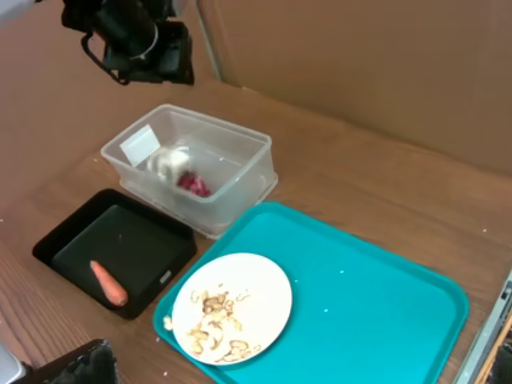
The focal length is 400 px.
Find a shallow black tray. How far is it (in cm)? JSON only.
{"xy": [149, 245], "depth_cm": 73.5}
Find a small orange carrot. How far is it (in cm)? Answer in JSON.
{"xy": [106, 280], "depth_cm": 64.9}
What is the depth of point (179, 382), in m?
0.559
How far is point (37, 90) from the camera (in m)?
0.824
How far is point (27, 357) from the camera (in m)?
0.618
